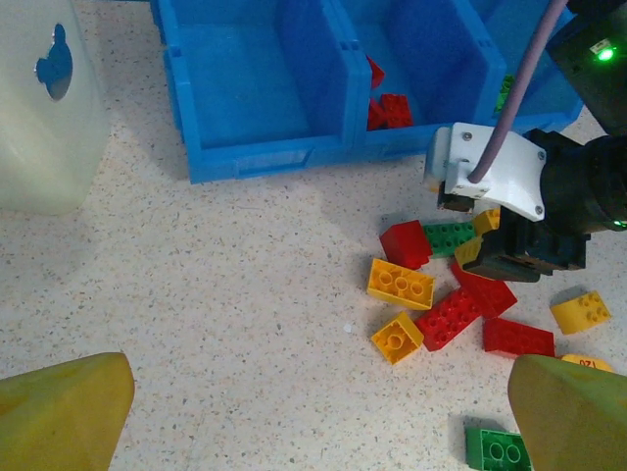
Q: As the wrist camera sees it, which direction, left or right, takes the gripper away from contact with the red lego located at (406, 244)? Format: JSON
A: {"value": "left"}
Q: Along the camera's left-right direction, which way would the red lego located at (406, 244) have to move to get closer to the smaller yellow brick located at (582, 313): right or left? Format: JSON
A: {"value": "right"}
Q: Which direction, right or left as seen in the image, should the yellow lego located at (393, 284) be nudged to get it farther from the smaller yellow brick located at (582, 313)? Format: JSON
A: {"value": "left"}
